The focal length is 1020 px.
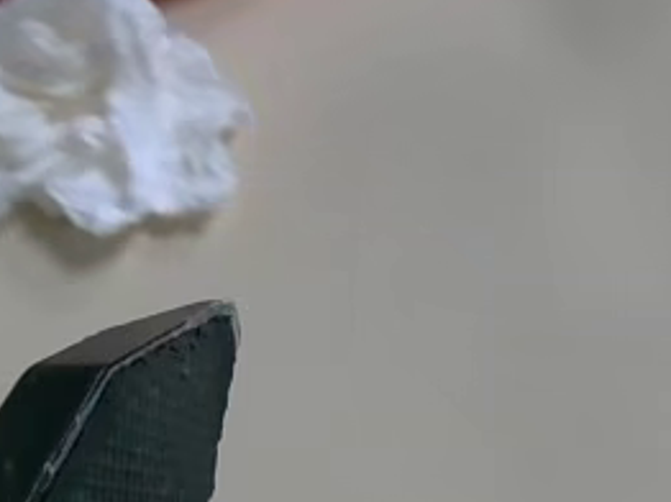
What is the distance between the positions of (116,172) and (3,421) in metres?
0.158

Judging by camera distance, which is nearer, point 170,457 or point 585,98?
point 170,457

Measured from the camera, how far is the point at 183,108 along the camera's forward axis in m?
0.237

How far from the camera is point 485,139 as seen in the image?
0.240m

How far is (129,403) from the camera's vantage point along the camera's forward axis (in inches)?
3.09

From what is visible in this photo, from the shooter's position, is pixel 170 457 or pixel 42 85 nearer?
pixel 170 457

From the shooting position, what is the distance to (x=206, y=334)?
0.096 meters

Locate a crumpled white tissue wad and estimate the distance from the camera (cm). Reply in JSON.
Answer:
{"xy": [75, 101], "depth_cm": 23.7}

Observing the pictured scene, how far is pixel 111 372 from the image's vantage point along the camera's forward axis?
0.076 meters

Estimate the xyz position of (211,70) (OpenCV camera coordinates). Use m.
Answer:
(-0.029, -0.043, 0.248)

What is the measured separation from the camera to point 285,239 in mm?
223

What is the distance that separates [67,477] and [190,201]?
160 mm

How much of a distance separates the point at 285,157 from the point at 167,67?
1.33 inches

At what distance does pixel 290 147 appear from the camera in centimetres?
24.3

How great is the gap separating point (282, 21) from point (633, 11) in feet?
0.319

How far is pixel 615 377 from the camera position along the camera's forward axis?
0.619ft

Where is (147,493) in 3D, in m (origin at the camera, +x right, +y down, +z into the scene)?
(-0.014, 0.019, 0.081)
